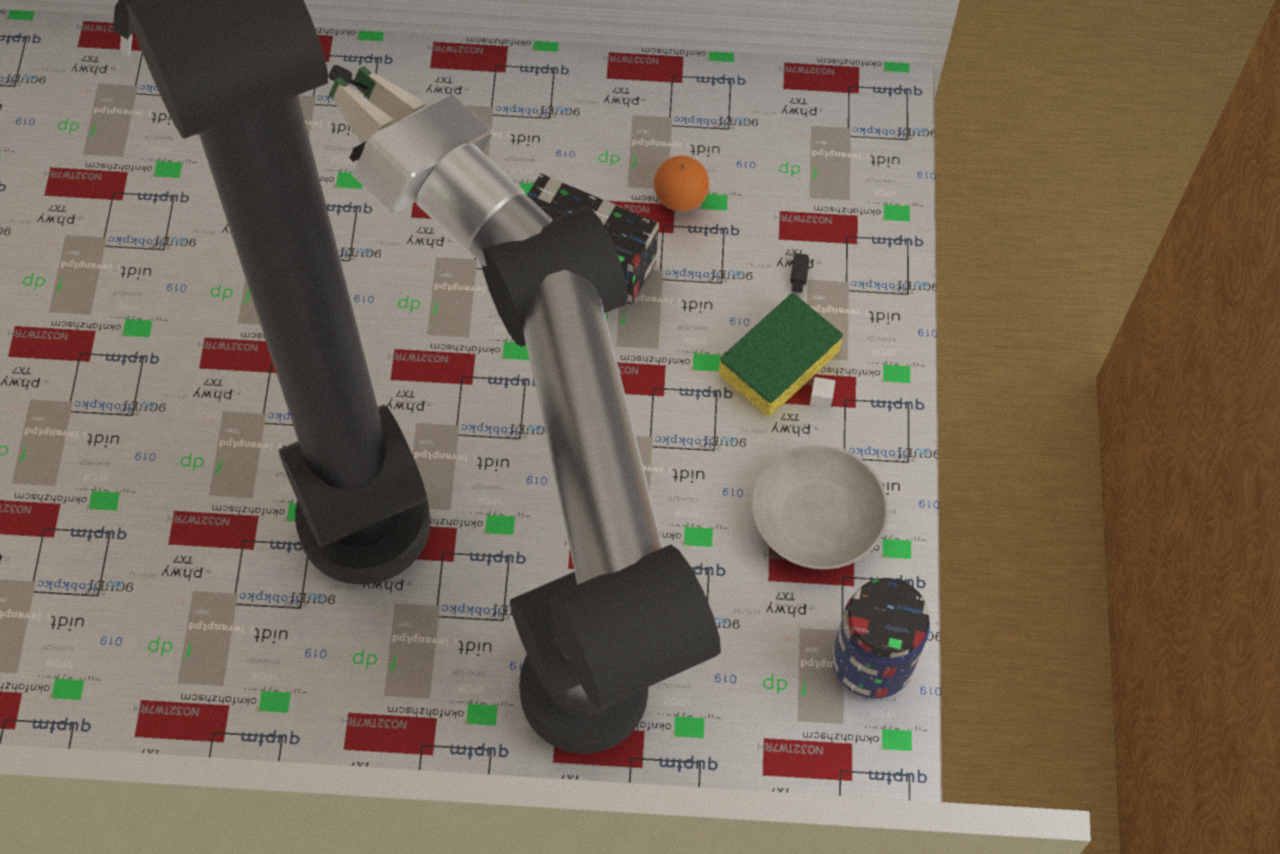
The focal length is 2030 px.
Relative to the camera, the jar at (880, 638) sits at a depth of 1.86 metres.
Relative to the camera, the key at (345, 77) sits at a depth of 1.85 metres.
Relative to the camera, the sponge at (780, 354) sits at a depth of 2.09 metres.
